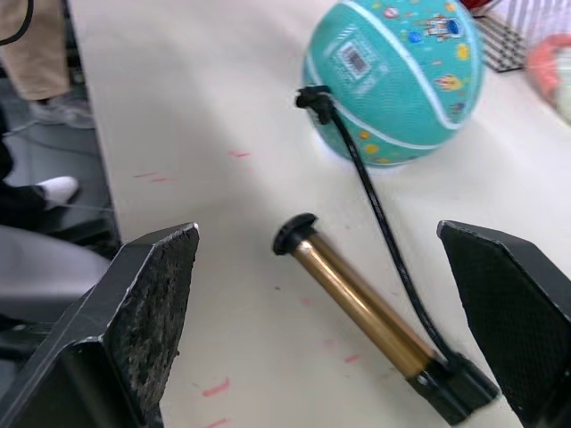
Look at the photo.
Find the depth of the spot at (465,55). [cm]

Looking through the camera, the spot at (465,55) is about 28 centimeters away.

I want to know how far the spot at (341,320) is from the camera. [cm]

The spot at (341,320) lies at roughly 27 centimeters from the camera.

How far away from the viewer does the spot at (485,333) sit (cm)?

From where the picture was taken, the spot at (485,333) is about 8 centimeters away.

Distance from camera to the spot at (53,289): does it exceed 20 centimeters?

yes

whether the spot at (400,44) is farther from the viewer than the spot at (164,371)

yes

